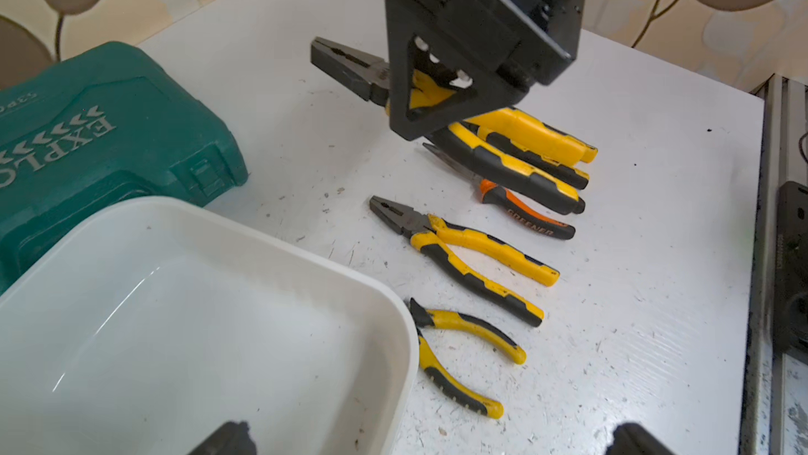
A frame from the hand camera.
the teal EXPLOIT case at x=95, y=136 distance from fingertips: 36.2 cm
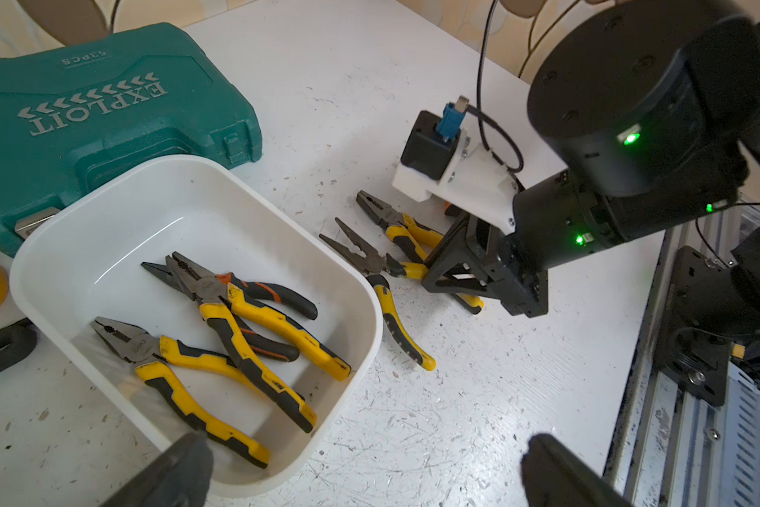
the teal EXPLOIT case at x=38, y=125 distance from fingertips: 38.4 cm
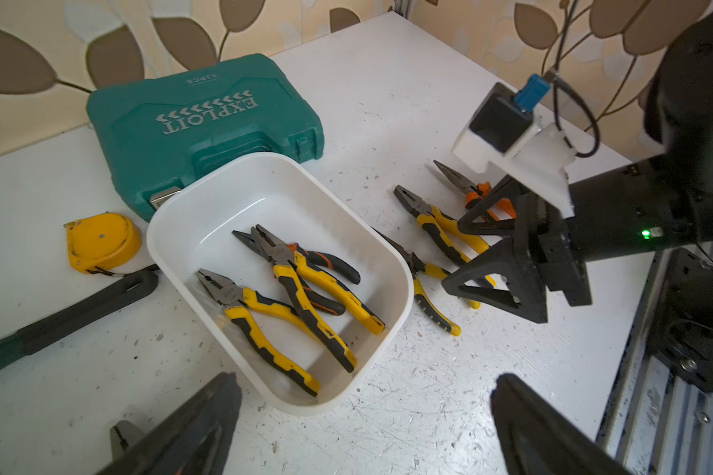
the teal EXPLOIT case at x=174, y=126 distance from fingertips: 37.1 cm
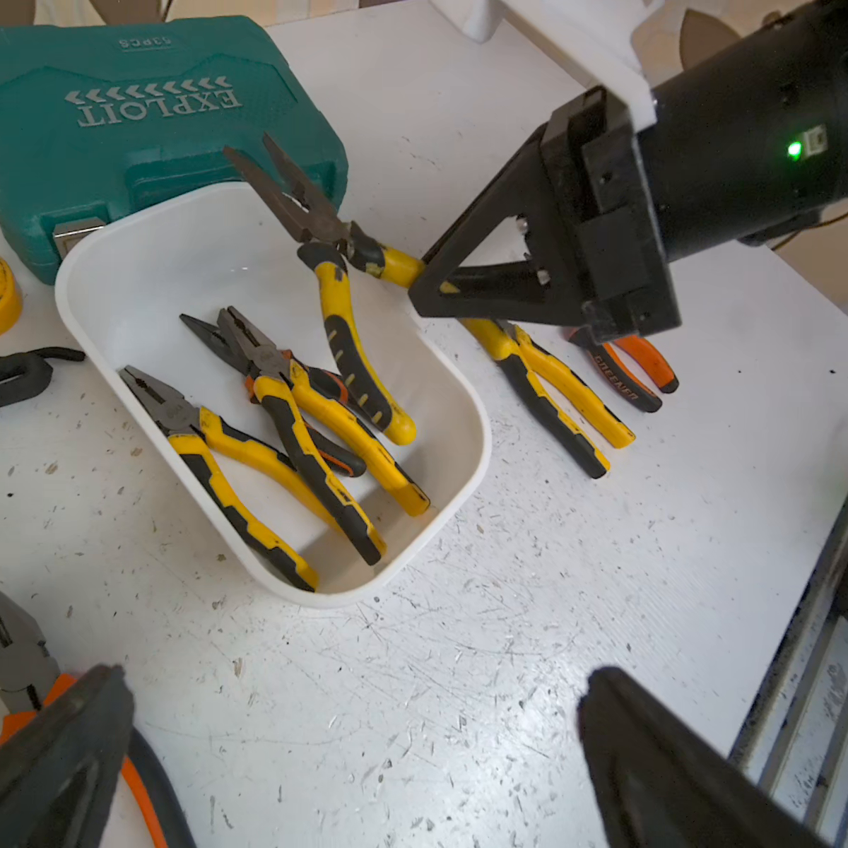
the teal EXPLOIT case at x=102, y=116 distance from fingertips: 38.2 cm
